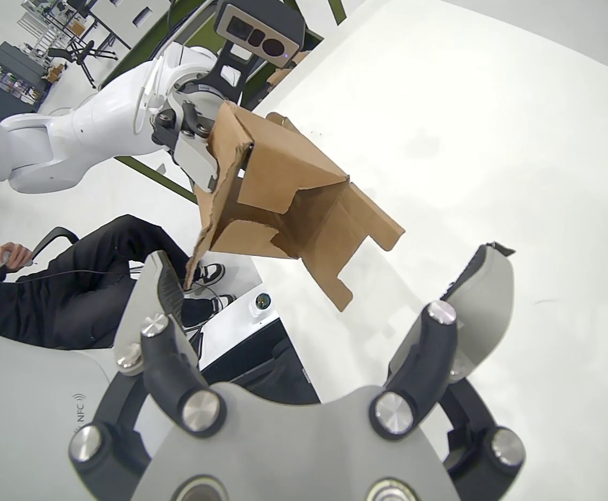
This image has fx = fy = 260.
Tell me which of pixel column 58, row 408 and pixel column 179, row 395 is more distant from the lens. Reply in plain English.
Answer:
Pixel column 58, row 408 is further.
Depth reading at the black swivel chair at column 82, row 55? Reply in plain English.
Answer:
Roughly 2704 mm from the viewpoint.
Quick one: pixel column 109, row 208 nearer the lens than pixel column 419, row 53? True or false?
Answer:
False
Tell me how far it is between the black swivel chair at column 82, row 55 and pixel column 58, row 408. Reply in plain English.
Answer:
Just about 4248 mm.
